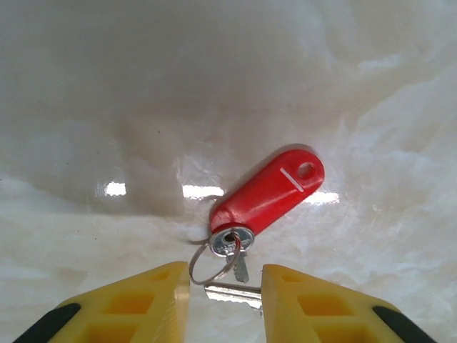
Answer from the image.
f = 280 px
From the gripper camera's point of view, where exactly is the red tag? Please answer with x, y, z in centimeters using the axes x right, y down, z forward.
[2.5, 0.1, 10.1]
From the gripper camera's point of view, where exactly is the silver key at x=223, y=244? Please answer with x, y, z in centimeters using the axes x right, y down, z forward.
[0.0, 2.8, 11.2]
